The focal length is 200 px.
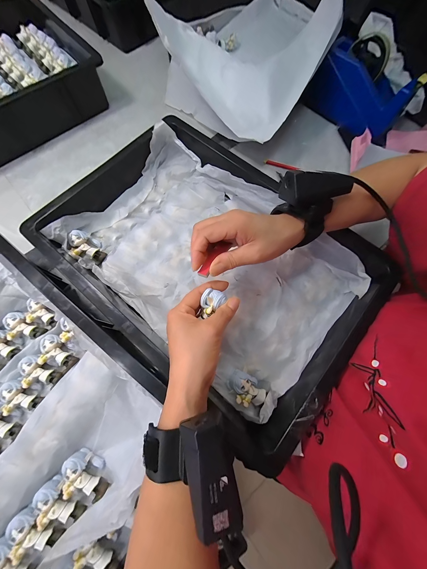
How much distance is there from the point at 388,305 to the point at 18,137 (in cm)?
72.4

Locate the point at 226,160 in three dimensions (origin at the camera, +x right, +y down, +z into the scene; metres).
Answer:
(0.021, -0.205, 0.334)

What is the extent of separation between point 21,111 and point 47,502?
0.649 m

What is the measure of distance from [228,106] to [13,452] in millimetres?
630

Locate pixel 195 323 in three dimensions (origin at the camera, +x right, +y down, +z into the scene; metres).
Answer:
(-0.018, 0.041, 0.210)

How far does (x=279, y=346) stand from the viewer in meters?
0.298

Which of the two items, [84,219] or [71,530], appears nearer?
[71,530]

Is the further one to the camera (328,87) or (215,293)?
(328,87)

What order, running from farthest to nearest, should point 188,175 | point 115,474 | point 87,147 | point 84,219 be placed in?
point 87,147 → point 188,175 → point 84,219 → point 115,474

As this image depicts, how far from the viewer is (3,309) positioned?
0.305 m

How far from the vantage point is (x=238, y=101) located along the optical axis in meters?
0.385

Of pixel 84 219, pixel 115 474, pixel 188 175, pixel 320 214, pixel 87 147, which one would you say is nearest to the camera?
pixel 320 214

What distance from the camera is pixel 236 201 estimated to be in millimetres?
364

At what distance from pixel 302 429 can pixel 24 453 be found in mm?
337

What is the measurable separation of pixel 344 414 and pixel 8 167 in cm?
72.2

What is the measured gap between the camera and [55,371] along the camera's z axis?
0.955 ft

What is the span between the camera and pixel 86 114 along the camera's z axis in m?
0.460

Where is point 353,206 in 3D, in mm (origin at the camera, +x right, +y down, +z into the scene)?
(174, -97, 250)

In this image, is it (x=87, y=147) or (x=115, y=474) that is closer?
(x=115, y=474)

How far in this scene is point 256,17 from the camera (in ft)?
1.701

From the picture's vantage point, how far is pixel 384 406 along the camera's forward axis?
181mm

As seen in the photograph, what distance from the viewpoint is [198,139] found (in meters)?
0.343

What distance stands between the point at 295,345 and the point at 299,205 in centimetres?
19.7
